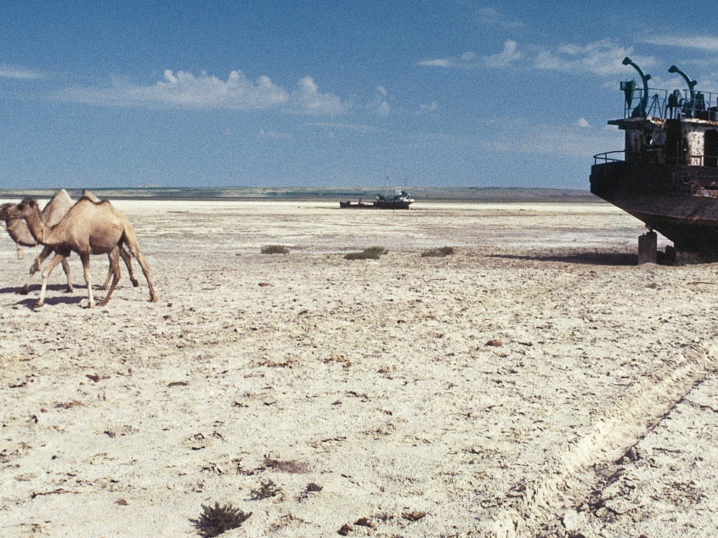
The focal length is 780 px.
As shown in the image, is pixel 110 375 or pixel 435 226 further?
pixel 435 226

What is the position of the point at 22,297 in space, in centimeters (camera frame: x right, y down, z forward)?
(-546, 48, 1371)

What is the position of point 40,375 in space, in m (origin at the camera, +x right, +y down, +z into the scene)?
(-3.17, 1.08, 8.39)

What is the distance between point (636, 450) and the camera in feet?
18.1

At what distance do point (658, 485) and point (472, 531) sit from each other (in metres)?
1.36

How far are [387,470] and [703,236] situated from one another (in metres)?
15.9

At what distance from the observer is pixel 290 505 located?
4.96 meters

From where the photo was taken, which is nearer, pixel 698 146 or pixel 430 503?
pixel 430 503

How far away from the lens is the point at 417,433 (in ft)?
20.3

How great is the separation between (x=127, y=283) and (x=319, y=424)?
9.94 metres

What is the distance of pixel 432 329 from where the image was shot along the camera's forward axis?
1036 centimetres

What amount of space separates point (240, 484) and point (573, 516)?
2.21 metres

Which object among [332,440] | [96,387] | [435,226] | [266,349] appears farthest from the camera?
[435,226]

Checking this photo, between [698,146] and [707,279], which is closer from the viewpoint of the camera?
[707,279]

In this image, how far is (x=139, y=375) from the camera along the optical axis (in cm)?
832

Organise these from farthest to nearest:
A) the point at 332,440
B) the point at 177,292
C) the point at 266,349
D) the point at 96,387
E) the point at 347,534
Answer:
1. the point at 177,292
2. the point at 266,349
3. the point at 96,387
4. the point at 332,440
5. the point at 347,534

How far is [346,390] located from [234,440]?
59.5 inches

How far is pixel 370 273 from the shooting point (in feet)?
57.9

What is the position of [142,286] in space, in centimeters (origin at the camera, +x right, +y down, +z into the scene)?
(-397, 34, 1527)

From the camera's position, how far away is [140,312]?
12144 millimetres

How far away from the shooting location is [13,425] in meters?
6.79

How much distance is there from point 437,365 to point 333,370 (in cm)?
110

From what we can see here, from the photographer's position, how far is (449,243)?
27.6 metres
